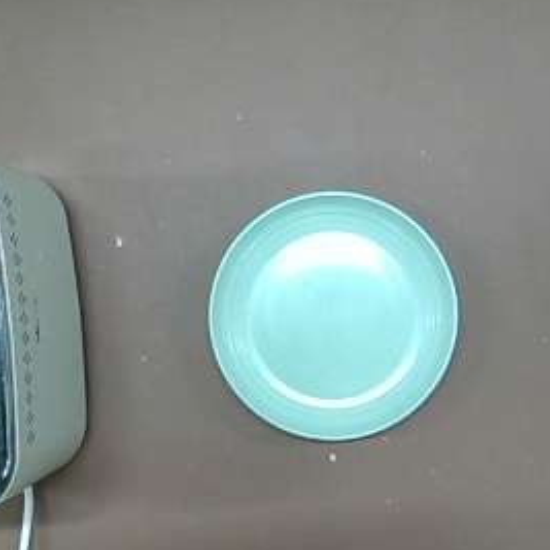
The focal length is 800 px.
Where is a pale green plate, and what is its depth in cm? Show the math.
Position in the image: (332, 314)
Edge pixels: (333, 192), (333, 439)
Apparent size = 439 - 192 = 247 px
True size ~ 19.9 cm
Distance = focal length * true size / apparent size = 800 * 19.9 / 247 = 64.5 cm
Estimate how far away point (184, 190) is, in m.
0.670
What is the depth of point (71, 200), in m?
0.676
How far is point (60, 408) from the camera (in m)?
0.593
